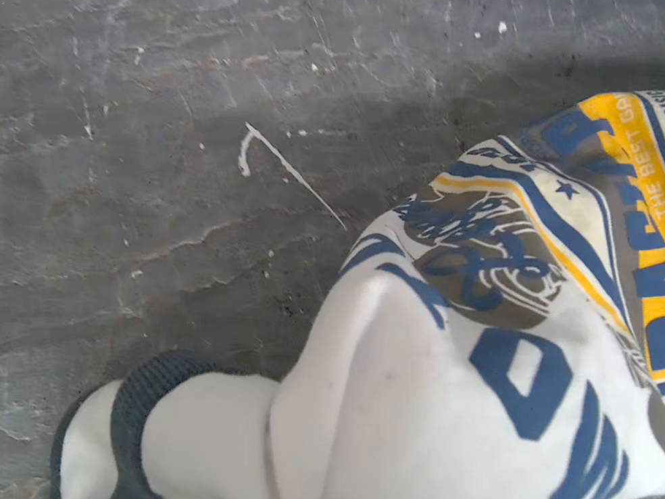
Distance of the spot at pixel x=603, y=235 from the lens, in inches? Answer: 6.7 in.
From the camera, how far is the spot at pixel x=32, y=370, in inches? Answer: 7.5 in.
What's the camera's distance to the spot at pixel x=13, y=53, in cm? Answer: 20.8 cm.
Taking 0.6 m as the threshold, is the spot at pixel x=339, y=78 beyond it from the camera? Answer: Nope.
